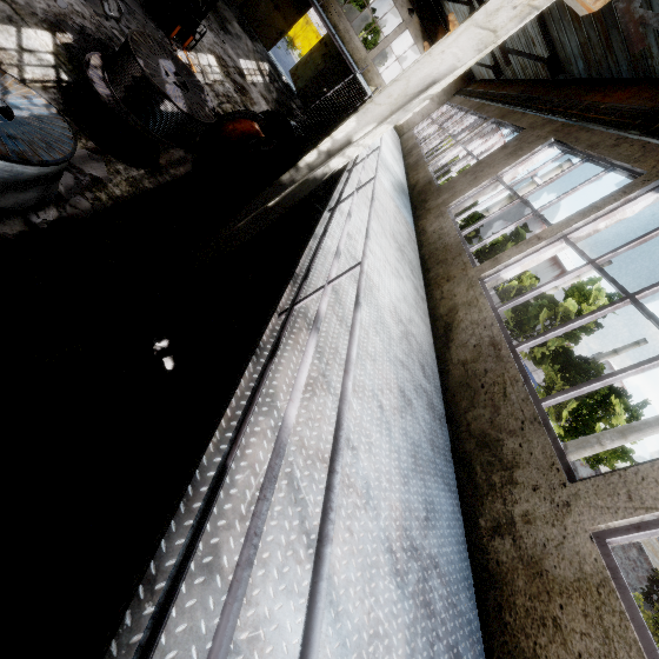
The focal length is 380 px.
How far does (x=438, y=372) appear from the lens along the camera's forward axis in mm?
4957

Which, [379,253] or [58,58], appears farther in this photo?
[58,58]

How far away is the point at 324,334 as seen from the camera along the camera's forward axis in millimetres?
2828

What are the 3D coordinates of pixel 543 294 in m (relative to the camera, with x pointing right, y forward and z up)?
(16.36, 28.46, 2.69)

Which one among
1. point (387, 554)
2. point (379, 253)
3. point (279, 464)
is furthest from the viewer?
point (379, 253)

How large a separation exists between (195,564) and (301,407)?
994 mm

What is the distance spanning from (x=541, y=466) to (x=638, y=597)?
17000 mm

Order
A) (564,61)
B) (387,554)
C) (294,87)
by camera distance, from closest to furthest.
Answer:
(387,554) < (564,61) < (294,87)

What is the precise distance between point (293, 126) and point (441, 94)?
52.5 ft

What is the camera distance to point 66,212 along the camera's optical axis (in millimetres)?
6346

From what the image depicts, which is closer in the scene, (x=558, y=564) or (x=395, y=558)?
(x=395, y=558)

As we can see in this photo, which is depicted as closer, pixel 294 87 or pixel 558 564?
pixel 558 564

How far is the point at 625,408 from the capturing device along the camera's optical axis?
18.8 meters

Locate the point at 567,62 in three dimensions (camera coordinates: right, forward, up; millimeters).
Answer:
(6731, 10355, 7527)

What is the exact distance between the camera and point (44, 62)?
24.8ft

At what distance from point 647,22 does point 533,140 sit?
394 centimetres

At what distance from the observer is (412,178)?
14.0 meters

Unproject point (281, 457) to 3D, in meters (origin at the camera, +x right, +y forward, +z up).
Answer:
(-0.16, 1.26, -0.42)

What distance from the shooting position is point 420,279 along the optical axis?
7.07m

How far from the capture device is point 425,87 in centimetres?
505

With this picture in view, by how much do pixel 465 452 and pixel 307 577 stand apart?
261 cm

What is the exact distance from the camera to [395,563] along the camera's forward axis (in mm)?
2221

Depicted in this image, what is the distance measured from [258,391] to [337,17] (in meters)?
27.8
